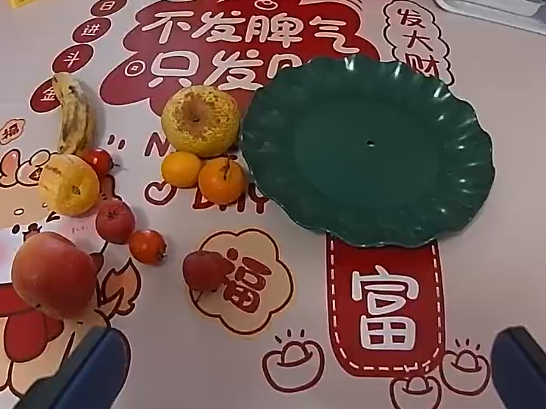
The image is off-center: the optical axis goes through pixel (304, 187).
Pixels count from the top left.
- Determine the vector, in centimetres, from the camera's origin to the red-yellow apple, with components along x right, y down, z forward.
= (-17.7, 5.3, 27.5)
